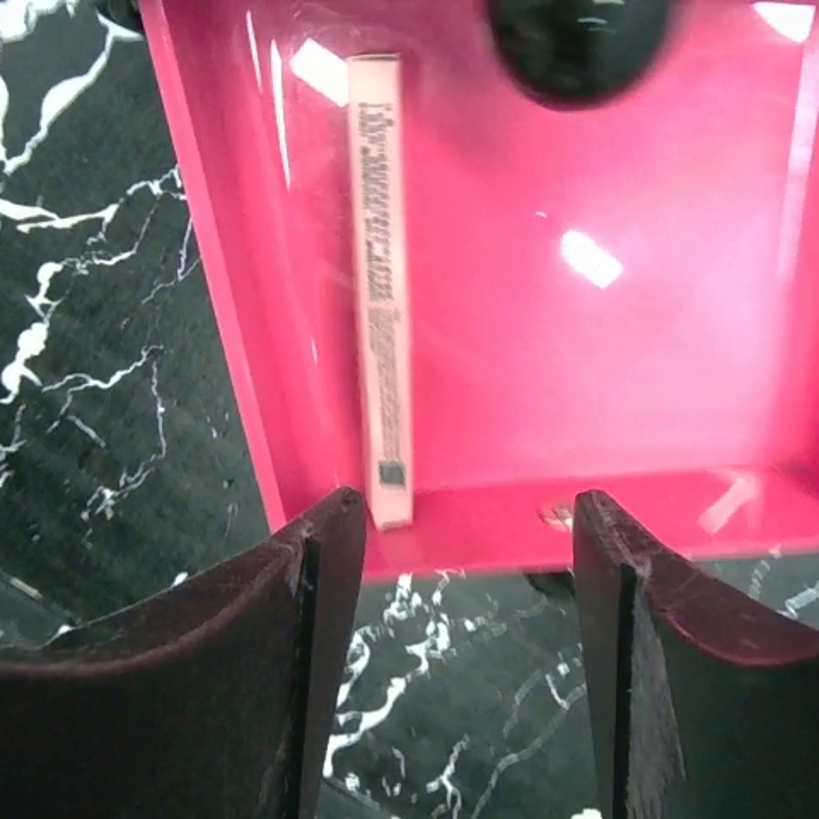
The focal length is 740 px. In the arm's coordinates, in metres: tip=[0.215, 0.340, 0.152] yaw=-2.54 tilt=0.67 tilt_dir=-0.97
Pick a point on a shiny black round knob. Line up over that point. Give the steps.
Shiny black round knob: at (579, 46)
Spot straight below the gripper: (474, 419)
Gap right in the image ≈ 0.019 m
Gap up in the image ≈ 0.078 m
Image right, in the arm's axes = (cos(yaw), sin(yaw)) = (cos(-2.54), sin(-2.54)) = (-0.824, -0.566)
Image up, in the arm's axes = (-sin(yaw), cos(yaw)) = (0.566, -0.824)
Move = gap right × image right + gap up × image up = 0.019 × (-0.824, -0.566) + 0.078 × (0.566, -0.824) = (0.028, -0.075) m
Target = tip + move = (0.215, 0.340) + (0.028, -0.075) = (0.243, 0.265) m
Distance to move = √(0.028² + (-0.075)²) = 0.080 m
Lined up to begin with (within 0.02 m)? 0.080 ≥ 0.02, so no
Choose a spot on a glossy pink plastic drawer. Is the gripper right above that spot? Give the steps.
Glossy pink plastic drawer: at (659, 234)
Spot straight below the gripper: (474, 419)
Gap right in the image ≈ 0.054 m
Gap up in the image ≈ 0.055 m
Image right, in the arm's axes = (cos(yaw), sin(yaw)) = (cos(-2.54), sin(-2.54)) = (-0.824, -0.566)
Image up, in the arm's axes = (-sin(yaw), cos(yaw)) = (0.566, -0.824)
Move = gap right × image right + gap up × image up = 0.054 × (-0.824, -0.566) + 0.055 × (0.566, -0.824) = (-0.013, -0.076) m
Target = tip + move = (0.215, 0.340) + (-0.013, -0.076) = (0.202, 0.264) m
Distance to move = √((-0.013)² + (-0.076)²) = 0.077 m
Lined up (within 0.02 m)? 0.077 ≥ 0.02, so no
